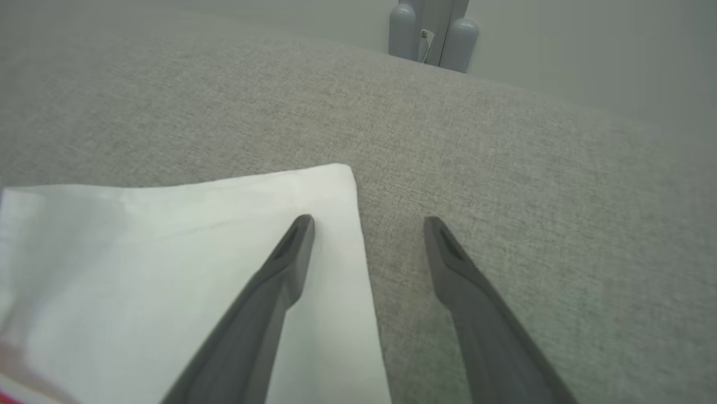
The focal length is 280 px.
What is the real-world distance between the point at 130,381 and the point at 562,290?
0.165 m

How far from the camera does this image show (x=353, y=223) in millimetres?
124

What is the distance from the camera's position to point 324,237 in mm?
120

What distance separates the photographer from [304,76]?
0.177m

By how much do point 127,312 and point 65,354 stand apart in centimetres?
2.3

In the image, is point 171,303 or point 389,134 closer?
point 171,303

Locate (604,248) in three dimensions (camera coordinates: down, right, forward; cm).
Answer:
(2.0, 10.9, 12.1)

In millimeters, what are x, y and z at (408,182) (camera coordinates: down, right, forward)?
(-10, 25, 137)

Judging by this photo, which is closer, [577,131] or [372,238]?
[372,238]

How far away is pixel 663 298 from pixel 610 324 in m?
0.030

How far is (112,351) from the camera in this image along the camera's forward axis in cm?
9.7

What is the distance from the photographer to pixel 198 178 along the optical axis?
13.5 centimetres

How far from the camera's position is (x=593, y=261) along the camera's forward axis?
11.8cm

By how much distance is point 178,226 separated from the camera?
12.2 cm

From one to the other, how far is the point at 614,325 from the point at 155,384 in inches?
6.71

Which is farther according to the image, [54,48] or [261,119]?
[54,48]

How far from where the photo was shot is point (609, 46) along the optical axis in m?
0.328

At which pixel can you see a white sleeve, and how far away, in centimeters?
(168, 253), 11.6 centimeters
